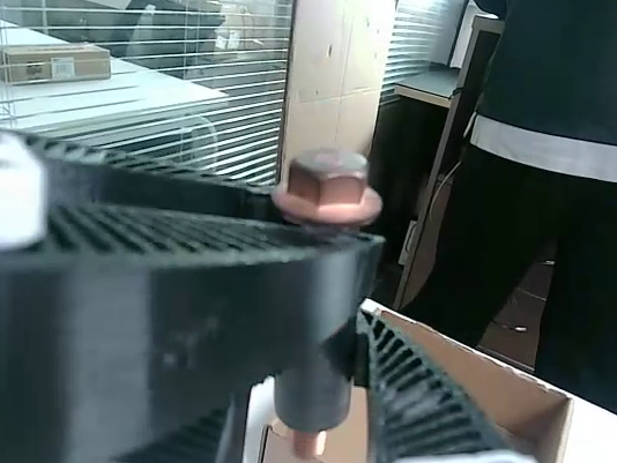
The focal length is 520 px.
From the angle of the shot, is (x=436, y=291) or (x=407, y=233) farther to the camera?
(x=407, y=233)

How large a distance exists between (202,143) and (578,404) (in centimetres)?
77.1

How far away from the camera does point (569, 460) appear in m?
0.363

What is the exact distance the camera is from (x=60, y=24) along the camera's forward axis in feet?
2.392

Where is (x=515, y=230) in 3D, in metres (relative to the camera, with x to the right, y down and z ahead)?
(0.336, -0.002, 0.831)

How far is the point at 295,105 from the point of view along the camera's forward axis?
3.593 ft

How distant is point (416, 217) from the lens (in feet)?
5.975

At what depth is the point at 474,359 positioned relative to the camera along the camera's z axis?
374 mm

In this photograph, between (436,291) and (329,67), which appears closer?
(436,291)

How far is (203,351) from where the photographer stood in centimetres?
6.0

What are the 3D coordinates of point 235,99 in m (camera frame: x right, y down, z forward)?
(-0.140, -0.251, 1.009)

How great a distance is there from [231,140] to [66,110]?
330 millimetres

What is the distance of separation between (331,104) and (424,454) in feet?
3.849

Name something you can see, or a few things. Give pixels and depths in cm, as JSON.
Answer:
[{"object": "sleeve", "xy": [311, 387], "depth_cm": 12.6}]

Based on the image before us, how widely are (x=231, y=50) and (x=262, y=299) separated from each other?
96.6 centimetres

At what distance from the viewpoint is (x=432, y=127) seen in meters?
1.776

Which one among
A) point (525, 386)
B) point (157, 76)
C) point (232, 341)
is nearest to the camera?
point (232, 341)

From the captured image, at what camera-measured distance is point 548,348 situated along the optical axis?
0.888 m
